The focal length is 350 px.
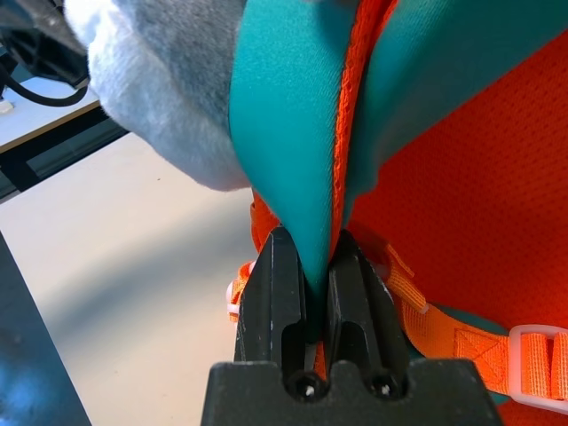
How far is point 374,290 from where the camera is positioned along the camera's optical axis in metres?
0.089

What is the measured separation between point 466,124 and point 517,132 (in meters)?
0.018

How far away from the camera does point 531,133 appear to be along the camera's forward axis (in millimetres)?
129

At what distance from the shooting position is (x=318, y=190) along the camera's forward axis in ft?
0.303

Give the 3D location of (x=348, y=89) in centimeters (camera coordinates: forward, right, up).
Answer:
(7.8, 1.6, 2.8)

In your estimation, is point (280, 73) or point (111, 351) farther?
point (111, 351)

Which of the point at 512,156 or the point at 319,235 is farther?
the point at 512,156

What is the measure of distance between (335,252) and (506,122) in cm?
8.8

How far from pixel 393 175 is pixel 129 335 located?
0.273m

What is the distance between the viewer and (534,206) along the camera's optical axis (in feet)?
0.468

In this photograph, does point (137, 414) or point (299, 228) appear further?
point (137, 414)

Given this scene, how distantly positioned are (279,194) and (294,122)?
22 mm

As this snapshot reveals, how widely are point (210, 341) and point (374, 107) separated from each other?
0.254 meters

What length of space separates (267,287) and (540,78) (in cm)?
12.0

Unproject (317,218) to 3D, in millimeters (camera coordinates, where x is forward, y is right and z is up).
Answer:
(95, 11, -2)

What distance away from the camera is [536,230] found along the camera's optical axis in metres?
0.147

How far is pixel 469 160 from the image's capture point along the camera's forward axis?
145 mm

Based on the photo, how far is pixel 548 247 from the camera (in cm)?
14.9

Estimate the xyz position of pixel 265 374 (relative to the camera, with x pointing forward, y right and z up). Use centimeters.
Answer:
(6.1, -0.2, -2.8)

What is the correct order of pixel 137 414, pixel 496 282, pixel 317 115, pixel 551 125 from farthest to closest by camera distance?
1. pixel 137 414
2. pixel 496 282
3. pixel 551 125
4. pixel 317 115

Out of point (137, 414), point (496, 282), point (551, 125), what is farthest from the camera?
point (137, 414)

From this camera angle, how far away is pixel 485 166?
5.61 inches

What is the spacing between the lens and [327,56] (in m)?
0.078
